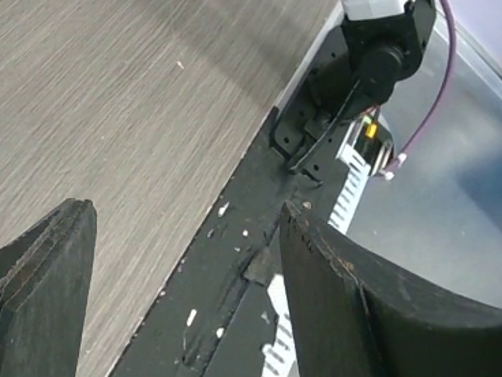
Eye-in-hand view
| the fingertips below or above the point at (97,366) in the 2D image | above |
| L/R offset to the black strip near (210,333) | right: 0.014 m |
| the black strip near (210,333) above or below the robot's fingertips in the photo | below |
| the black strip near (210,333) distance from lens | 0.412 m |
